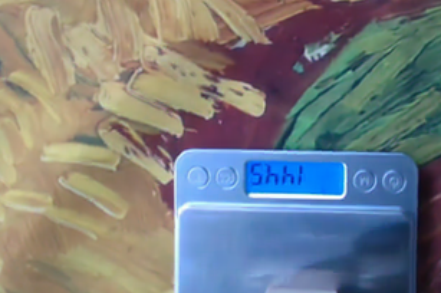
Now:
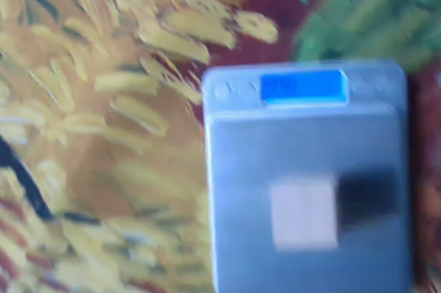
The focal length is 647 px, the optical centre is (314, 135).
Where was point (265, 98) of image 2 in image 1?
[248, 189]
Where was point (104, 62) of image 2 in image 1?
[54, 128]
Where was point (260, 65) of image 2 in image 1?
[246, 149]
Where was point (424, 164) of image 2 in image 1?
[433, 276]
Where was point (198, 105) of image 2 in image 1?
[167, 186]
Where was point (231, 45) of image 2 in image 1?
[210, 116]
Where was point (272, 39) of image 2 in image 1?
[259, 112]
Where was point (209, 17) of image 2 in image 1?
[184, 83]
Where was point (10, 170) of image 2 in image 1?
out of view
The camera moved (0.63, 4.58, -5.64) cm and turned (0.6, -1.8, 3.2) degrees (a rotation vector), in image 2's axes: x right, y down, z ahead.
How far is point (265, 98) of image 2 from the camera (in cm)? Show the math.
Match in image 1: (248, 189)
Lens distortion: small
With the camera's turn undone = (248, 189) rotated by (-0.6, 1.8, -3.2) degrees = (272, 199)
Shift in y = 199 − 98 = 101 px
Pixels from centre = 199 − 135 = 64 px
Depth = (focal length × move down − pixels from centre × move ahead) / shift = (647 × 4.58 − 64 × (-5.64)) / 101 = (2963.26 − (-360.96)) / 101 = 3324.22 / 101 = 32.9 cm
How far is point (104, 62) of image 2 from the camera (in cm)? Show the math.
Match in image 1: (54, 128)
Lens distortion: small
With the camera's turn undone = (54, 128) rotated by (-0.6, 1.8, -3.2) degrees = (78, 149)
Shift in y = 149 − 62 = 87 px
Pixels from centre = 149 − 135 = 14 px
Depth = (focal length × move down − pixels from centre × move ahead) / shift = (647 × 4.58 − 14 × (-5.64)) / 87 = (2963.26 − (-78.96)) / 87 = 3042.22 / 87 = 35.0 cm
